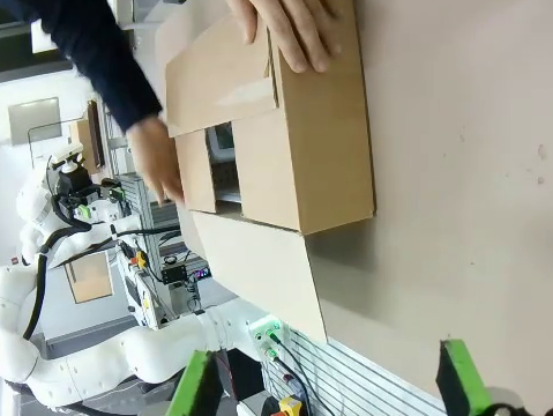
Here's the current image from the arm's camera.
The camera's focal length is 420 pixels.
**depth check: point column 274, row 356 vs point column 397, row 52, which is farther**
point column 274, row 356

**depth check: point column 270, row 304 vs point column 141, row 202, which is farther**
point column 141, row 202

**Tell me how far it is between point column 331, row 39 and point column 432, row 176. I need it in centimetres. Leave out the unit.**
16.3

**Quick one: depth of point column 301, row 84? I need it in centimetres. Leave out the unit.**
38.1

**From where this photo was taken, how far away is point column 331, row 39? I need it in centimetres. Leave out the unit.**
38.3

